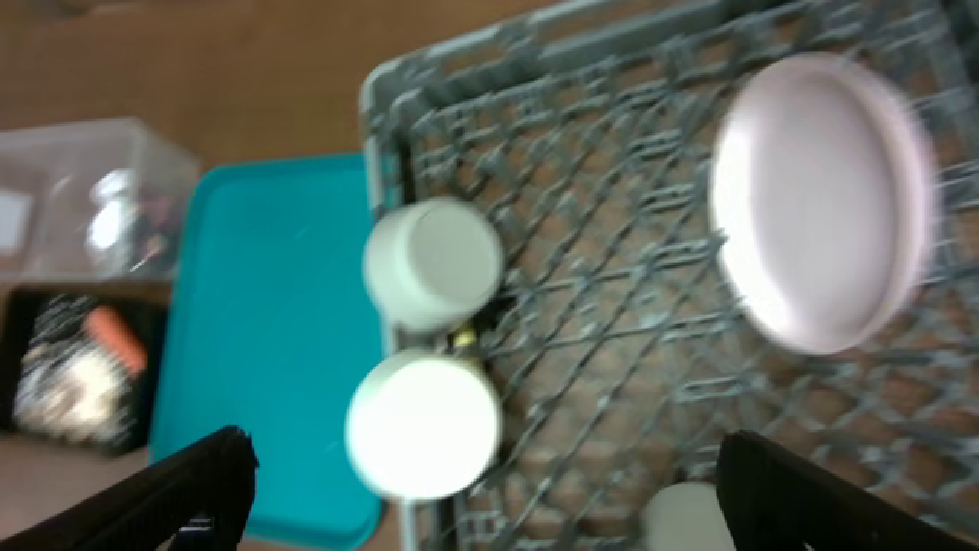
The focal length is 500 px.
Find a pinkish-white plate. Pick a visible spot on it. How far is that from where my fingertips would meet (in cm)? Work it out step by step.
Where the fingertips would meet: at (484, 455), depth: about 9.5 cm
Pinkish-white plate: at (823, 213), depth: about 31.6 cm
Forward = object depth - fingertip depth = 31.6 - 9.5 = 22.1 cm
Right of the fingertips: about 21.8 cm
Down from the fingertips: about -7.3 cm
Straight-line distance = sqrt(forward^2 + right^2 + down^2) = sqrt(22.1^2 + 21.8^2 + (-7.3)^2) = 31.9 cm
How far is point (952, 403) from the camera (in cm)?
34.8
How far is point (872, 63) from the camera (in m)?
0.397
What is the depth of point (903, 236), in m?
0.254
